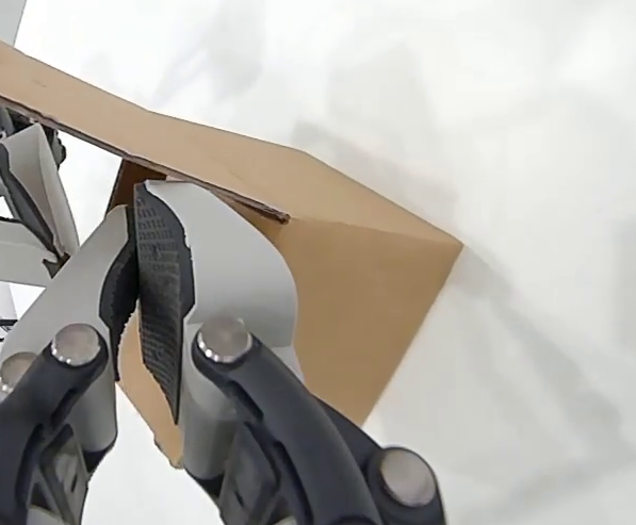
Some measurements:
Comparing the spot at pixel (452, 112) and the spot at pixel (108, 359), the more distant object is the spot at pixel (452, 112).
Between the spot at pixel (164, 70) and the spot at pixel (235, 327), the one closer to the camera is the spot at pixel (235, 327).
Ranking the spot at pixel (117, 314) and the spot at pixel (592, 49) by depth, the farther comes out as the spot at pixel (592, 49).
